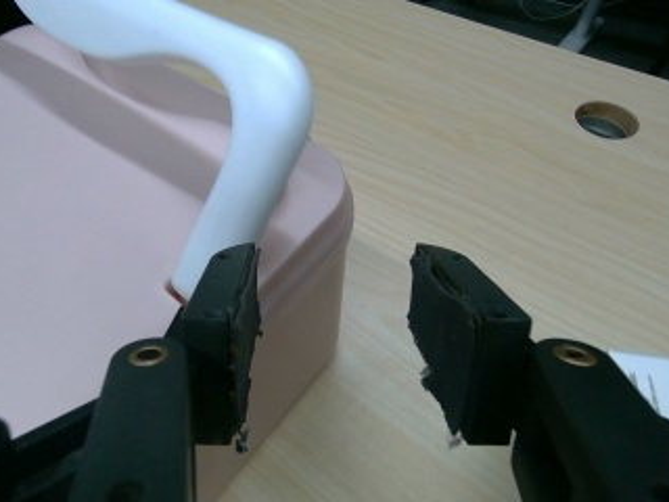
**Question:** What's the straight distance from the point at (x=258, y=172) over to the point at (x=348, y=111)?
a: 0.31 metres
b: 0.15 metres
c: 0.07 metres
d: 0.64 metres
**Answer:** a

**Question:** The point at (x=11, y=166) closer than 0.4 metres to the lens?
a: Yes
b: No
**Answer:** a

**Question:** How far off is the point at (x=11, y=166) from the point at (x=494, y=461)?
a: 0.09 metres
b: 0.27 metres
c: 0.05 metres
d: 0.15 metres
**Answer:** b

**Question:** Estimate how far from the lens the point at (x=99, y=95) is.
a: 0.65 metres
b: 0.36 metres
c: 0.20 metres
**Answer:** c

**Question:** What's the range from the camera to the point at (x=13, y=166)?
a: 0.18 metres
b: 0.09 metres
**Answer:** a

**Question:** Find the depth of the point at (x=348, y=111).
a: 0.79 metres
b: 0.41 metres
c: 0.21 metres
d: 1.53 metres
**Answer:** b

**Question:** Work out how far the point at (x=258, y=172) is from the camera's viewpoint.
a: 0.06 metres
b: 0.01 metres
c: 0.03 metres
d: 0.12 metres
**Answer:** d

**Question:** I need to know which of the point at (x=251, y=128) and the point at (x=494, y=461) is farther from the camera.
a: the point at (x=494, y=461)
b: the point at (x=251, y=128)
**Answer:** a

